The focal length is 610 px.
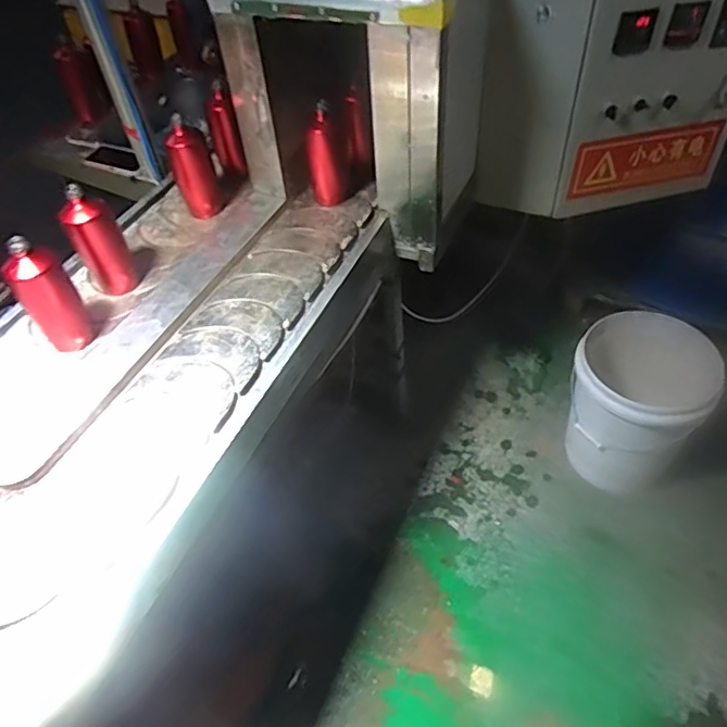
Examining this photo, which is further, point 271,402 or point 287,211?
point 287,211

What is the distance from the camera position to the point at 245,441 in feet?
2.96

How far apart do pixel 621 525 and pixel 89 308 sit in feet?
4.03

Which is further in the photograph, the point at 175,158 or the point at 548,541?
the point at 548,541

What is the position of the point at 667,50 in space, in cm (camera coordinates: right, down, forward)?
(57.1, -58.7, 112.2)

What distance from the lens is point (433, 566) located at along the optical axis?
142.2cm

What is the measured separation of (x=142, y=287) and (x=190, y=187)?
0.774 feet

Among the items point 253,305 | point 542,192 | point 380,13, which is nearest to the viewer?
point 380,13

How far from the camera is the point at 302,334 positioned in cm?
101.5

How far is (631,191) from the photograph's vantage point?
137.5 cm

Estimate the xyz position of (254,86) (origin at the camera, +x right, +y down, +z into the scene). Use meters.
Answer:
(-0.198, -0.507, 1.114)

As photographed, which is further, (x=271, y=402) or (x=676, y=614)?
(x=676, y=614)

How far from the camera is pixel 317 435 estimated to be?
1541 mm

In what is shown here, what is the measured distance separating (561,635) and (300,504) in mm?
659

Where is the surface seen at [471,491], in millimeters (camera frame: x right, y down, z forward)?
(275, 327, 1561)

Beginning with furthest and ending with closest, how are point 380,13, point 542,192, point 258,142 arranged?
1. point 542,192
2. point 258,142
3. point 380,13

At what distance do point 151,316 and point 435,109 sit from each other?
59.7cm

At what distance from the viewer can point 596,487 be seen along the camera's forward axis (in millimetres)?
1491

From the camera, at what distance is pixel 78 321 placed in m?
1.05

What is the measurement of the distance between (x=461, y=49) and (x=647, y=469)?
1016 millimetres

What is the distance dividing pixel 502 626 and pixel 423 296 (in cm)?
85.1

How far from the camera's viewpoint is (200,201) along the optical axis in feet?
4.05

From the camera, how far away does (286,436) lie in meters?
1.51
